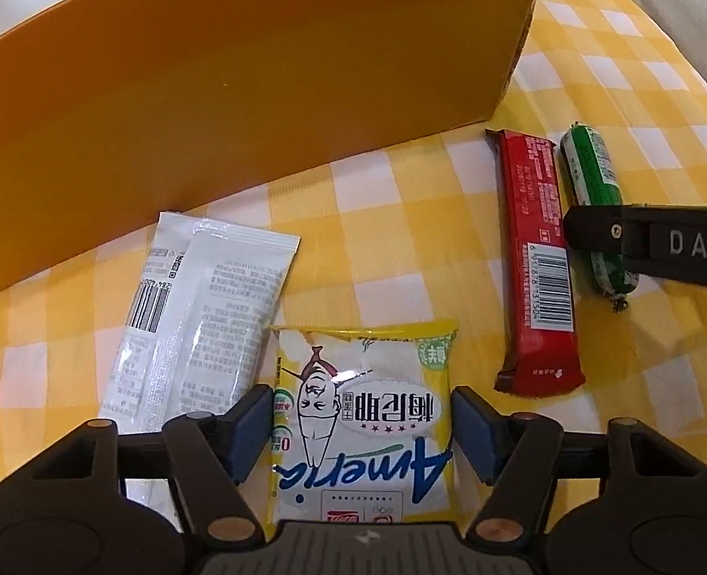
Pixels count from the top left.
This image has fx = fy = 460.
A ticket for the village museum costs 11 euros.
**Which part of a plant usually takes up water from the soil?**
The roots

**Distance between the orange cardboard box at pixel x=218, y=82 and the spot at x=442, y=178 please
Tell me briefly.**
Around 10.6cm, point to point.

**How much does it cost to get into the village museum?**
A ticket costs 11 euros.

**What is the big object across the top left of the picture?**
An orange cardboard box

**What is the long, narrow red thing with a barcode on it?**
It is a red wrapped package, shaped like a snack bar.

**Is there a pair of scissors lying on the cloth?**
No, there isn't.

